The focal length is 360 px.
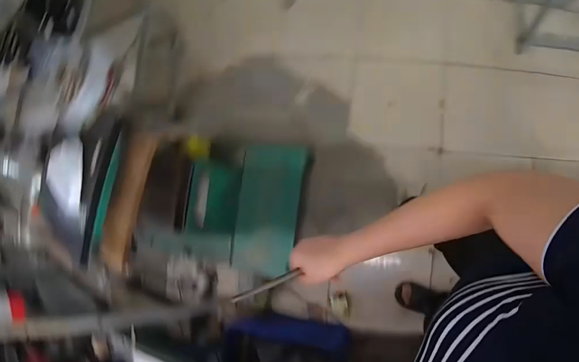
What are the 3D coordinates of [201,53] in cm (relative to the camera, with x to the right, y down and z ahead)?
(-45.6, -59.4, 162.6)

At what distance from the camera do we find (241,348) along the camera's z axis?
117.5 centimetres

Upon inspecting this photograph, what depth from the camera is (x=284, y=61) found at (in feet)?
5.041

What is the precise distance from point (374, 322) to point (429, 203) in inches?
41.05

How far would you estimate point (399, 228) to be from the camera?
408 millimetres

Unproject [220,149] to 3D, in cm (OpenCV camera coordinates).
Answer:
(-28.9, -12.4, 144.6)

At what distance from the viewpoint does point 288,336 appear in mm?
1190

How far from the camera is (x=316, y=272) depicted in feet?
1.597

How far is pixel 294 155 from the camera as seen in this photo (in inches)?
52.91

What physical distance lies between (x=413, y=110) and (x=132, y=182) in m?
1.093

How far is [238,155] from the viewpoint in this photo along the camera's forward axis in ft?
4.638

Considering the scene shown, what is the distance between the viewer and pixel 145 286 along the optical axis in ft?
5.278

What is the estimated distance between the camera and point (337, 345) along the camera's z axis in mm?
1189

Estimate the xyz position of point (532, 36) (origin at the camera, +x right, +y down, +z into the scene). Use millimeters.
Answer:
(976, -591, 1113)
